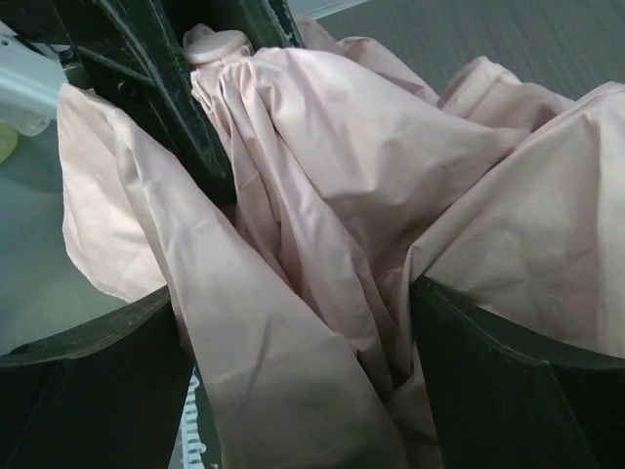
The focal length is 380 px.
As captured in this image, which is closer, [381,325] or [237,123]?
[237,123]

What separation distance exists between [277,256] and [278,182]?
0.94 inches

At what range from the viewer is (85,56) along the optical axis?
0.416 feet

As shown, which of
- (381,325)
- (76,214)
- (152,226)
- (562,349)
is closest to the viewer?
(562,349)

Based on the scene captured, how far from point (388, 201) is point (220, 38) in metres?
0.066

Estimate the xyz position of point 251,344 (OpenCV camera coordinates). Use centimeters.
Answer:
(-1.6, 2.8, 9.9)

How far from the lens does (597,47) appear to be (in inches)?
19.18

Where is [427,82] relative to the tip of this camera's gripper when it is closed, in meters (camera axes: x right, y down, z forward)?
(0.160, -0.229, 0.380)

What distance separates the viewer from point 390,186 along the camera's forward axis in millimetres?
107

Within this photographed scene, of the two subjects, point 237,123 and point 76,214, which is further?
point 76,214

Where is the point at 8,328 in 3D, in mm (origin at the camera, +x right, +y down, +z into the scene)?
(-465, 144, 575)

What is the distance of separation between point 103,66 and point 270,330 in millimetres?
104

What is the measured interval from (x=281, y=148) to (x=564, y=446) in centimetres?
8.4

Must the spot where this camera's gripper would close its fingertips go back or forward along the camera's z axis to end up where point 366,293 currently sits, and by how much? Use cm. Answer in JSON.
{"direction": "back", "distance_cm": 3.2}

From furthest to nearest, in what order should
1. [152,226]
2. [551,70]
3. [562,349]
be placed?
1. [551,70]
2. [152,226]
3. [562,349]

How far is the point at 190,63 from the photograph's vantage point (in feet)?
0.337

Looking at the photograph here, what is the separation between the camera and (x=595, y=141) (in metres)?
0.100

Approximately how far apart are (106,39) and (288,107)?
3.01 inches

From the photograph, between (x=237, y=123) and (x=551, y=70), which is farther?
(x=551, y=70)

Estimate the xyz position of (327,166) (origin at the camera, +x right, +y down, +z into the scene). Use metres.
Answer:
(0.004, -0.018, 0.100)

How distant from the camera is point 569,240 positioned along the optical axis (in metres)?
0.109

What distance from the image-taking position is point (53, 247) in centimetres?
60.2

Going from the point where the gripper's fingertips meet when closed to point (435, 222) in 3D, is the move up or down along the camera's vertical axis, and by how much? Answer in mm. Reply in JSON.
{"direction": "up", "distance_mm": 22}

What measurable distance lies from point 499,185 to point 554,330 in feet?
0.163

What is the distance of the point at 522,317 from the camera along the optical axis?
121 mm

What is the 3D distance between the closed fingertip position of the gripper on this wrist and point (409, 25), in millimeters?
546

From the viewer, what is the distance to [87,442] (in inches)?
2.86
